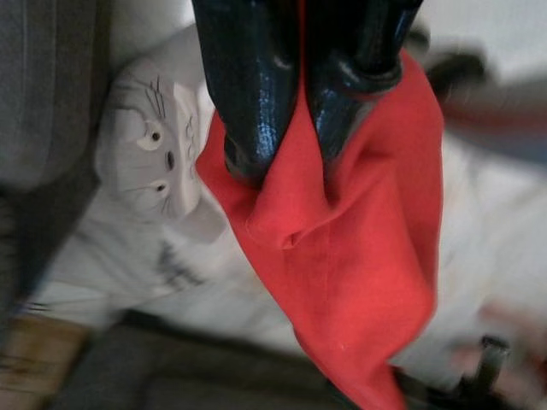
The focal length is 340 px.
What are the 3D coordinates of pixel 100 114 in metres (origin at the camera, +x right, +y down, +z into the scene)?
(-0.331, -0.170, 0.634)

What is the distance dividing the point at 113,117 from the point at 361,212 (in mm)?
649

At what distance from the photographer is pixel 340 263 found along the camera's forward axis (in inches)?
4.55

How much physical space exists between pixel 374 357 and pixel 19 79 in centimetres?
44.9

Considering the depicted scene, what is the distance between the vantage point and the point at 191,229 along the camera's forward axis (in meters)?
0.89

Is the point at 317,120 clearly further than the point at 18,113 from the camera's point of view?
No

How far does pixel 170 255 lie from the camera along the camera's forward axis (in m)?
1.02

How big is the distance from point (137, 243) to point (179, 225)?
20.7 cm

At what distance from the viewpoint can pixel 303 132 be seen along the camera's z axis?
0.06 m

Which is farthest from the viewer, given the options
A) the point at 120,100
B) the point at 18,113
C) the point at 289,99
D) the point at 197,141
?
the point at 197,141

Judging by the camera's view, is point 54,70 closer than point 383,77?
No

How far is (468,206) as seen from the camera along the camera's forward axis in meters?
0.92

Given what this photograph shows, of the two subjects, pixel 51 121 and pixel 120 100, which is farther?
pixel 120 100

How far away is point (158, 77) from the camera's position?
66.8 cm

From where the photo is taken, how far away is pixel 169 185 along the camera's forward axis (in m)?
0.76

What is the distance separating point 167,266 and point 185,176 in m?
0.38

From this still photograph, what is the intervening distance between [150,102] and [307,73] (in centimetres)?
67.7

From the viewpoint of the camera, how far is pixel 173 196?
2.568ft

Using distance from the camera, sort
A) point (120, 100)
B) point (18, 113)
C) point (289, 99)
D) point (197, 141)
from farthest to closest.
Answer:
point (197, 141) > point (120, 100) > point (18, 113) > point (289, 99)

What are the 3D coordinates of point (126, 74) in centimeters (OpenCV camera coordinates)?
(-29.3, -25.2, 65.6)

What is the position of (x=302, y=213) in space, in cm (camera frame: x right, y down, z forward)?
(0.5, 0.2, 6.8)

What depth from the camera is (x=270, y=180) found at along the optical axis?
0.07 meters

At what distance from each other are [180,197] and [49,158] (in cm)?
35.2
